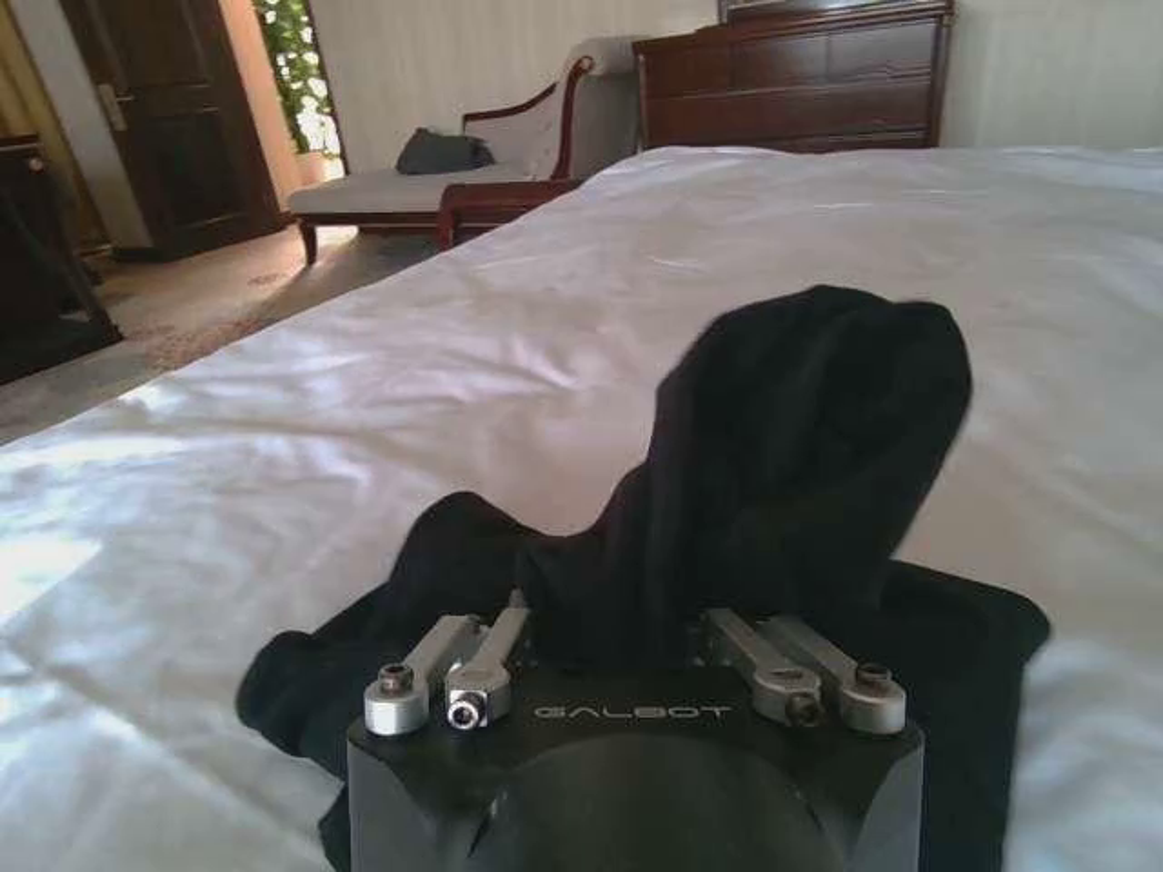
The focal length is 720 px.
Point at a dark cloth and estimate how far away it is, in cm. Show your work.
Location: (429, 153)
Opposite edges: (402, 151), (489, 151)
Apparent size = 489 - 402 = 87 px
True size ≈ 44.6 cm
Distance = focal length * true size / apparent size = 720 * 44.6 / 87 = 369.1 cm
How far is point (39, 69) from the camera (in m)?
3.829
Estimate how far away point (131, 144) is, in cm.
396.3
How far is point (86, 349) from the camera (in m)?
2.870
